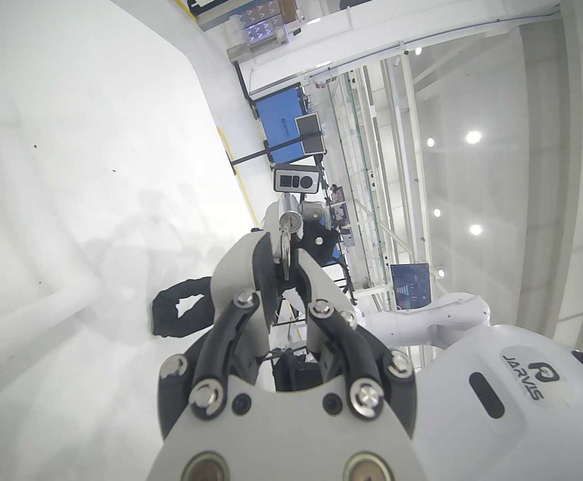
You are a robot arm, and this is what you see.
> Which of the lock @ [292, 222] and pixel [512, 170] is the camera farther from?
Pixel [512, 170]
> For this photo, is pixel [378, 212] or pixel [305, 467] closer to the camera?
Pixel [305, 467]
> camera-to-pixel [369, 235] minus camera-to-pixel [201, 247]?
5.48 m
> the camera and pixel [513, 136] more than 2 m apart?
Yes
> I want to know how far pixel [378, 212] is from pixel [508, 96].
3.22 m
> Is pixel [508, 96] out past 6 m from the camera?
No
